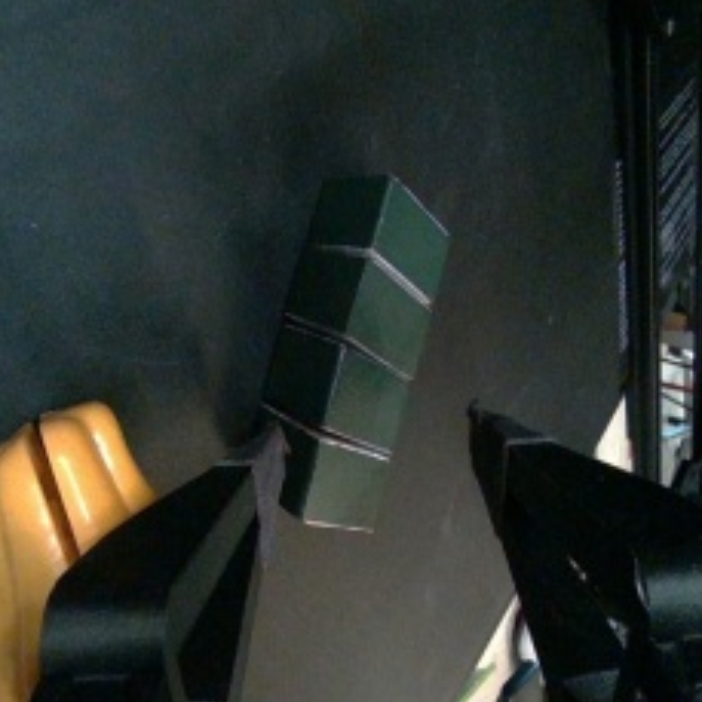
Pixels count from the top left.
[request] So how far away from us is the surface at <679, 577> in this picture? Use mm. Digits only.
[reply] 72
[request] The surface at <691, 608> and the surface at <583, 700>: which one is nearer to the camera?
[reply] surface at <691, 608>
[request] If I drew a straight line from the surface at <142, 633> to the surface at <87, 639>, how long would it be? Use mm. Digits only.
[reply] 8
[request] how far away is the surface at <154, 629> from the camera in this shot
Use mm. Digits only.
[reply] 69
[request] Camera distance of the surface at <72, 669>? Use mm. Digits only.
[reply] 68
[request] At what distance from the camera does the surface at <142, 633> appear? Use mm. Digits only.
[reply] 69
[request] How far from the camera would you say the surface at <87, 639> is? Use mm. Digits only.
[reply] 69
